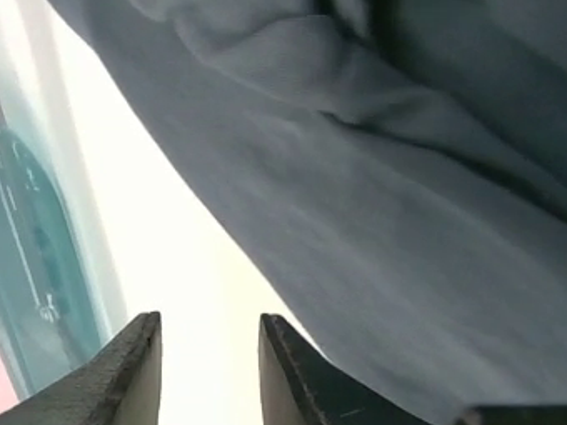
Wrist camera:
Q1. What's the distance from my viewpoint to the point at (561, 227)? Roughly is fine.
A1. It's roughly 14 centimetres from the lens.

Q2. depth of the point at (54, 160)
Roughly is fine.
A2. Close to 50 centimetres.

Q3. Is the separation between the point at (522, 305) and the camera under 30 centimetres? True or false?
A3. true

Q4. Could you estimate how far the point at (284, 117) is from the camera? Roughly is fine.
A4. The camera is 20 centimetres from the point at (284, 117).

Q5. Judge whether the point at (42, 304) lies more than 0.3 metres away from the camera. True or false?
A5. true

